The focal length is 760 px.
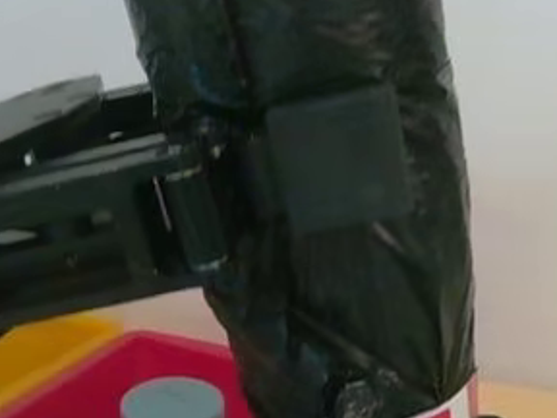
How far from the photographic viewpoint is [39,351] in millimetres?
493

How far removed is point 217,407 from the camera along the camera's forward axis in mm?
352

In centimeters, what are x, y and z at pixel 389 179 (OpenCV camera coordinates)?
(1.5, -0.4, 10.2)

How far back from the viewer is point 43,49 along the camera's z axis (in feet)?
1.677

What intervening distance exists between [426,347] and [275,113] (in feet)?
0.142

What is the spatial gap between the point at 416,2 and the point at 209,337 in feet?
1.420

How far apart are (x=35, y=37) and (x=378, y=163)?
455 mm

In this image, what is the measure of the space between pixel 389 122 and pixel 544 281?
351mm

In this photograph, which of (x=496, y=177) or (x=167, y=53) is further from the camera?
(x=496, y=177)

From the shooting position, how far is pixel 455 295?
0.383ft

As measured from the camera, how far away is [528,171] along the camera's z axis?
40.7 centimetres

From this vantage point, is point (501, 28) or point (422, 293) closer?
point (422, 293)

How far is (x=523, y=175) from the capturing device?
409 mm

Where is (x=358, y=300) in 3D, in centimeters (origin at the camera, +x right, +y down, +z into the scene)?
(1.2, 1.3, 10.9)

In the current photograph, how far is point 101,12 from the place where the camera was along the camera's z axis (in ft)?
1.599

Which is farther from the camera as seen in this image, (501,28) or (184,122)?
(501,28)

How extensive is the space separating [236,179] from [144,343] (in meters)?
0.365

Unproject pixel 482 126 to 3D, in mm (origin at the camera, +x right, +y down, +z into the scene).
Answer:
(110, -44, 411)

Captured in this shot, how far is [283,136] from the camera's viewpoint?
100 mm

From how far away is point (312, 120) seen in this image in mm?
100
